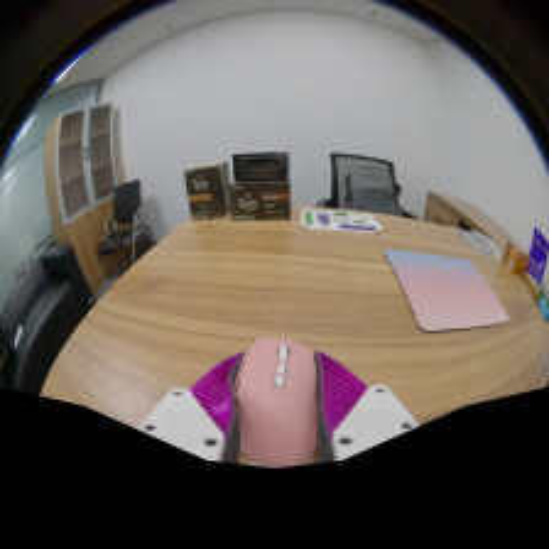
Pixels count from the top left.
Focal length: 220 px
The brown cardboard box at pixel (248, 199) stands 8.7 centimetres high.
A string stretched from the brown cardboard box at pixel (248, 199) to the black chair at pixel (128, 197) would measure 172.7 centimetres.
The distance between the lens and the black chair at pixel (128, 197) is 153.1 centimetres.
